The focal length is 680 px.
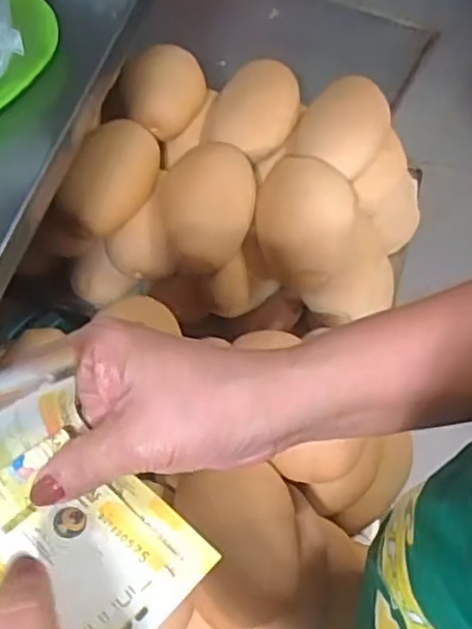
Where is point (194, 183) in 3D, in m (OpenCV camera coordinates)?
(-0.043, -0.126, 0.686)

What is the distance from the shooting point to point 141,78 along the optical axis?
2.308 ft

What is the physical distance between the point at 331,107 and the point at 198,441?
0.57 metres

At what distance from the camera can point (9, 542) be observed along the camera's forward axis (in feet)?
0.86

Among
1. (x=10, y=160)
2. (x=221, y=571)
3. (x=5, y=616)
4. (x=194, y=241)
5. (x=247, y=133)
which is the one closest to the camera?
(x=5, y=616)

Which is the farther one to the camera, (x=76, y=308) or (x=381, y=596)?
(x=76, y=308)

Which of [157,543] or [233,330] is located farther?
[233,330]

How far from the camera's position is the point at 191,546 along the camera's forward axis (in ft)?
0.90

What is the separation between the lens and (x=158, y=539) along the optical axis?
0.895 feet

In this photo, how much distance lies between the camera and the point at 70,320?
0.78 metres

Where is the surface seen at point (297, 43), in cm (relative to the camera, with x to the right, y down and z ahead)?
(8.7, -39.7, 105.9)

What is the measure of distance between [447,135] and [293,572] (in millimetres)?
1463

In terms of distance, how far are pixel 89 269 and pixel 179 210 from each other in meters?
0.13

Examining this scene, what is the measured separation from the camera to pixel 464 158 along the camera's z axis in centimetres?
165.8

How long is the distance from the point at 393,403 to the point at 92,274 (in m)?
0.51

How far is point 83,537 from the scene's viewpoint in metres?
0.27

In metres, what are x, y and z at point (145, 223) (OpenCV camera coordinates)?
(-0.091, -0.086, 0.676)

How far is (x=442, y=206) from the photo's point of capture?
164.2cm

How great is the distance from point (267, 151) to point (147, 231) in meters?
0.17

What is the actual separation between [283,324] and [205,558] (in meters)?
0.48

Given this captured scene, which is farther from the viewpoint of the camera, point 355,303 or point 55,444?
point 355,303

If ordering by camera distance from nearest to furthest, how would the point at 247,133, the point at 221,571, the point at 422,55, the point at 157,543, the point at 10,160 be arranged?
the point at 157,543
the point at 221,571
the point at 10,160
the point at 247,133
the point at 422,55

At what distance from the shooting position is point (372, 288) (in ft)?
2.28
